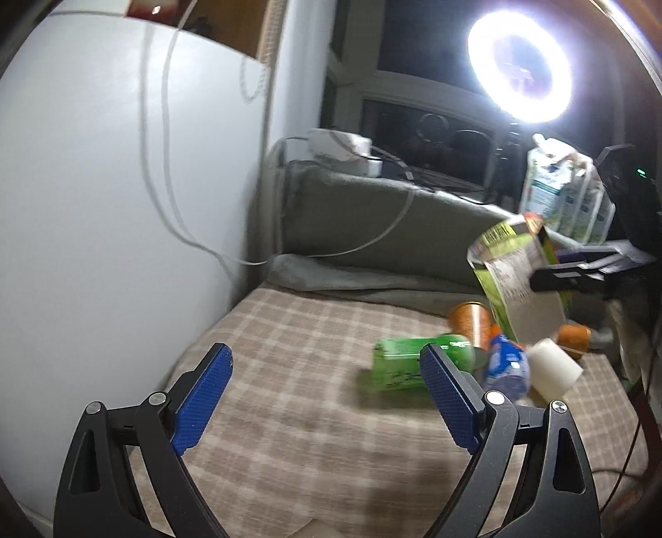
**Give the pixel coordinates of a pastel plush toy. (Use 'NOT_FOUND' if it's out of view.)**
NOT_FOUND

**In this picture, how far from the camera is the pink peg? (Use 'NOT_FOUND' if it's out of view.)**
NOT_FOUND

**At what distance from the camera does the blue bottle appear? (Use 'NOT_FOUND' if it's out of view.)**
The blue bottle sits about 233 mm away.

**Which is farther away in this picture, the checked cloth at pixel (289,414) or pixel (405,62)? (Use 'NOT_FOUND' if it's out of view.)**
Pixel (405,62) is more distant.

